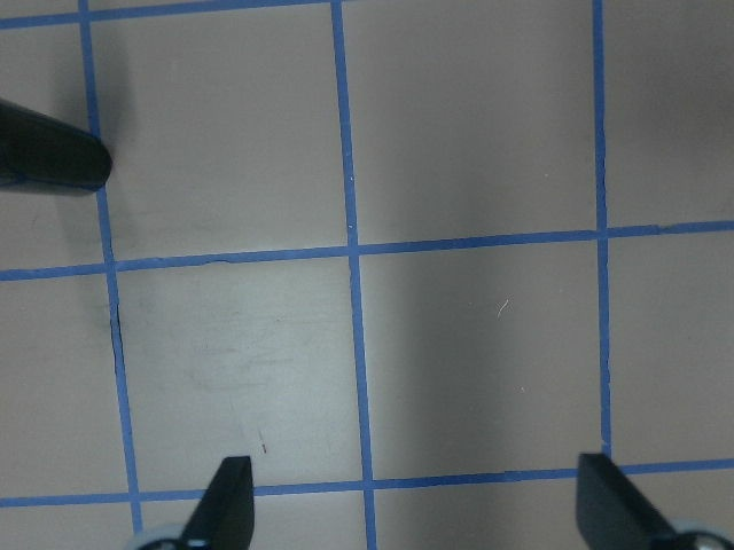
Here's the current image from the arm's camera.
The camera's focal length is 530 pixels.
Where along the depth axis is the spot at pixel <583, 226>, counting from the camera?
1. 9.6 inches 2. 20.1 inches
2
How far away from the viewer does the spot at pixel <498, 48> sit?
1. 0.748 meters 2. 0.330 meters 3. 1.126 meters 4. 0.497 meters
4
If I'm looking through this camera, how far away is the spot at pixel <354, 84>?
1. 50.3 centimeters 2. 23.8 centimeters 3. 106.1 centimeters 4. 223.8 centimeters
1
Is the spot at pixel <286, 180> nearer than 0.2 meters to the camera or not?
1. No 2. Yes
1
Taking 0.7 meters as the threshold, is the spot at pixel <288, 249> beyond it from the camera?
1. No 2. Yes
1
